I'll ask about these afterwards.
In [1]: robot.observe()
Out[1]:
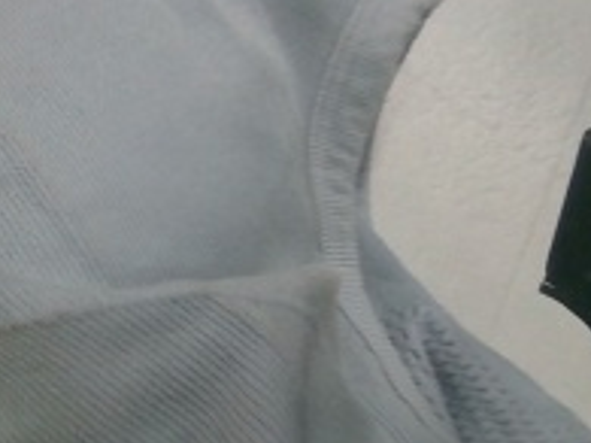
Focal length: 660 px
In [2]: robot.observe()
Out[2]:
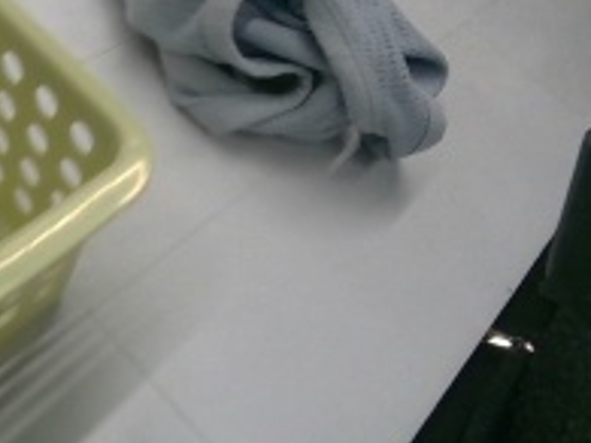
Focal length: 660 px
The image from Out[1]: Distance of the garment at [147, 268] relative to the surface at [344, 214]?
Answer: 6.1 cm
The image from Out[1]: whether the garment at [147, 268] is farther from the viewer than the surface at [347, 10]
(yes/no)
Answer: no
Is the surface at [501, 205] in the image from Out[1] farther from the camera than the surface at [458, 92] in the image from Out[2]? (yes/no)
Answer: no
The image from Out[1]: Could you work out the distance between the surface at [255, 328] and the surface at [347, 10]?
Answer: 7.8 cm
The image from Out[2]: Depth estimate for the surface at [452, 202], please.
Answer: 32.4 cm
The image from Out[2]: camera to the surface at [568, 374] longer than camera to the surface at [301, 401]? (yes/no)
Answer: yes
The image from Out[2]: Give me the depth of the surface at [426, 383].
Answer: 26.0 cm
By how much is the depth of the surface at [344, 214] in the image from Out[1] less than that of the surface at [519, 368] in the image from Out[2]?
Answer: 14.3 cm
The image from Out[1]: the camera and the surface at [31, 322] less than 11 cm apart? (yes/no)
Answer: yes
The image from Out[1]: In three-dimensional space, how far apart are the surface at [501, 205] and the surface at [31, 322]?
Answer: 17.2 cm
